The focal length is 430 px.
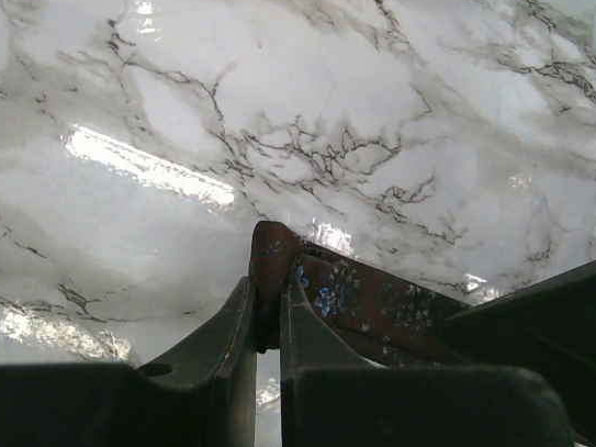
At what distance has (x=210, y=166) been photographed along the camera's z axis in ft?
0.65

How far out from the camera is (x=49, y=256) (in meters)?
0.18

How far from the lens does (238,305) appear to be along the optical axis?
0.376ft

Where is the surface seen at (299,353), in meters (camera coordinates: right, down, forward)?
(0.000, 0.025, 0.083)

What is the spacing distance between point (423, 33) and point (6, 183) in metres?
0.21

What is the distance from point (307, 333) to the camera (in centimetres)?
9.4

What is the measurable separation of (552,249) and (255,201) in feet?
0.54

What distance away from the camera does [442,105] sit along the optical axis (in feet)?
0.74

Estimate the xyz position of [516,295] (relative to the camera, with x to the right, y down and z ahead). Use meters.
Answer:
(0.084, 0.028, 0.164)

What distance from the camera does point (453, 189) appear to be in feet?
0.74

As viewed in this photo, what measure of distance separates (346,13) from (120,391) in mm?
223

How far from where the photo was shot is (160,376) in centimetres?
6.9

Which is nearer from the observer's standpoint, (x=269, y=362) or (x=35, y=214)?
(x=269, y=362)

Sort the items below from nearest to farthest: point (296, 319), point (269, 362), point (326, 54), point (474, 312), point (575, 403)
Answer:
point (269, 362)
point (296, 319)
point (575, 403)
point (474, 312)
point (326, 54)

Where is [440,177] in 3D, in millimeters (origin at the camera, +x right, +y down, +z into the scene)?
(74, -24, 224)

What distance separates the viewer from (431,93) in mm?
226

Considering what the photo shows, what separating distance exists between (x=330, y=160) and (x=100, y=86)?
0.362ft

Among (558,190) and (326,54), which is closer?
(326,54)

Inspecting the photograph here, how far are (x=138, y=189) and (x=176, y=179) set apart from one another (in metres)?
0.02

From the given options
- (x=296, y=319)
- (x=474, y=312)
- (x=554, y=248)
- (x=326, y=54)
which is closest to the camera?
(x=296, y=319)

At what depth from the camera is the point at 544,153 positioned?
239mm

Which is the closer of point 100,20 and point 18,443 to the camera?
point 18,443
